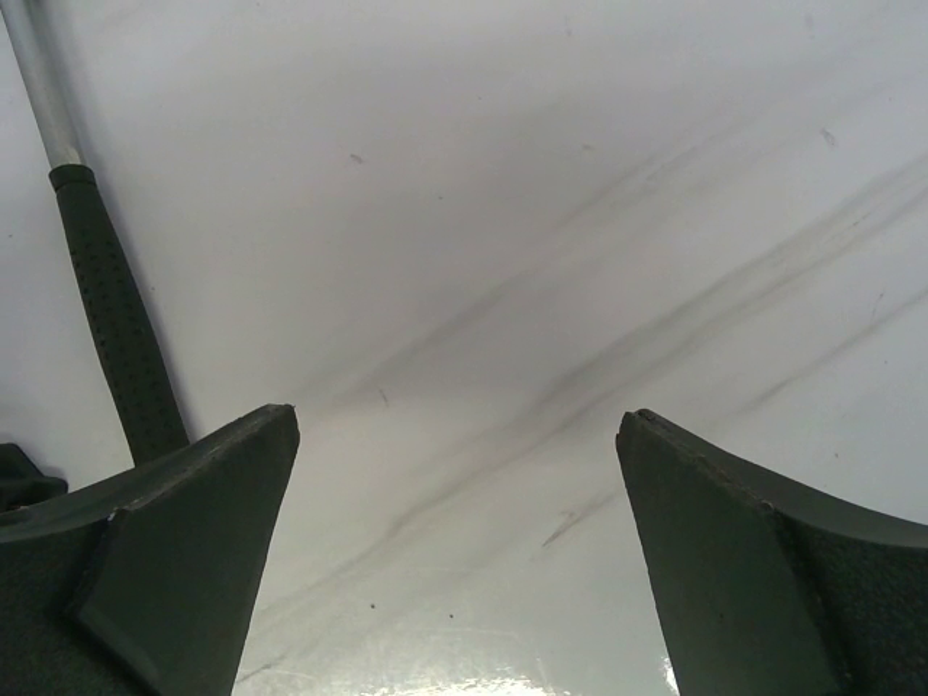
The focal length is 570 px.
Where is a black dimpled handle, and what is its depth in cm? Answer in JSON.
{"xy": [121, 326], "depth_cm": 20.6}
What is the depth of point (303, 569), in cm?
20.7
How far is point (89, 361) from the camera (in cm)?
21.9
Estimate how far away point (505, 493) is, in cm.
20.4
